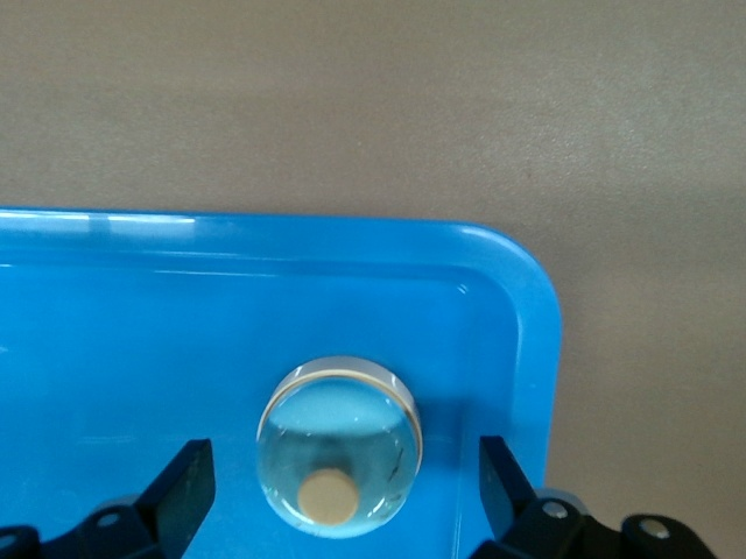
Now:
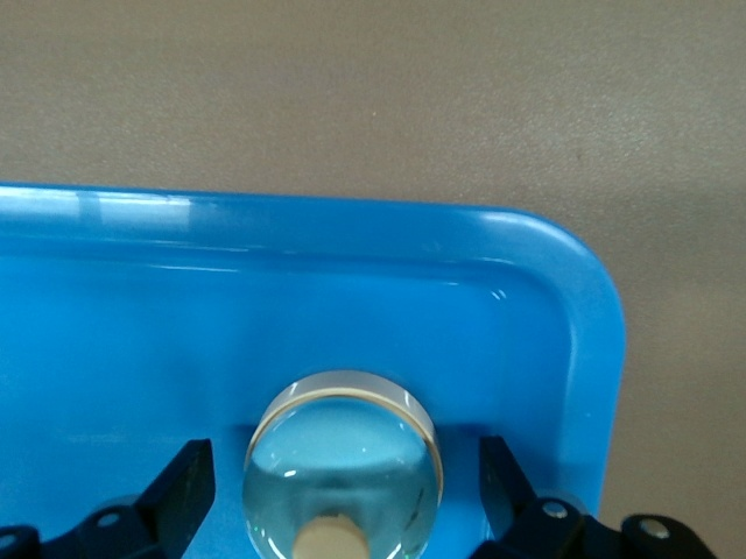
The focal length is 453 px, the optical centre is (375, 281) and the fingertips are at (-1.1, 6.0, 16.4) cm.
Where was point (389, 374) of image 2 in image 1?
[376, 358]
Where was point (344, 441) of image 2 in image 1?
[339, 412]
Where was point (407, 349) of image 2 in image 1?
[391, 337]
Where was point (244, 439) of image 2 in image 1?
[255, 417]
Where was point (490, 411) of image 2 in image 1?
[460, 387]
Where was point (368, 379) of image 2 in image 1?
[359, 362]
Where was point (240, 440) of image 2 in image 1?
[251, 419]
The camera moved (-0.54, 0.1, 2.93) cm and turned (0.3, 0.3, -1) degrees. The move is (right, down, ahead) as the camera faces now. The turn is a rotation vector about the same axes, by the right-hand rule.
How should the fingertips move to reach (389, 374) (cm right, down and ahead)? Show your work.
Same point in image 1: (376, 358)
Lens distortion: small
With the camera's turn undone = (376, 358) rotated by (-0.3, -0.3, 1) degrees = (372, 360)
Shift in x = 372 - 389 = -17 px
Pixels from centre = 372 - 375 = -3 px
Depth = (focal length * move right - pixels from centre * move ahead) / shift = (453 * (-0.54) - (-3) * 2.93) / (-17) = (-244.62 - (-8.79)) / (-17) = -235.83 / (-17) = 13.9 cm
Right of the camera = (x - centre x) * depth / focal length = (389 - 375) * 13.9 / 453 = 0.4 cm
Down from the camera = (y - centre y) * depth / focal length = (374 - 281) * 13.9 / 453 = 2.9 cm
From the fingertips = (right, down, depth) - fingertips = (0.4, 2.9, 13.9) - (-1.1, 6.0, 16.4) = (1.5, -3.1, -2.5) cm
Between the fingers? no
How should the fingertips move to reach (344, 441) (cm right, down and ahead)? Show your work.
Same point in image 1: (339, 412)
Lens distortion: small
With the camera's turn undone = (339, 412) rotated by (-0.3, -0.3, 1) degrees = (334, 414)
Shift in y = 414 - 441 = -27 px
Pixels from centre = 414 - 281 = 133 px
Depth = (focal length * move down - pixels from centre * move ahead) / shift = (453 * 0.1 - 133 * 2.93) / (-27) = (45.3 - 389.69) / (-27) = -344.39 / (-27) = 12.8 cm
Right of the camera = (x - centre x) * depth / focal length = (344 - 375) * 12.8 / 453 = -0.9 cm
Down from the camera = (y - centre y) * depth / focal length = (441 - 281) * 12.8 / 453 = 4.5 cm
From the fingertips = (right, down, depth) - fingertips = (-0.9, 4.5, 12.8) - (-1.1, 6.0, 16.4) = (0.2, -1.5, -3.6) cm
Between the fingers? no
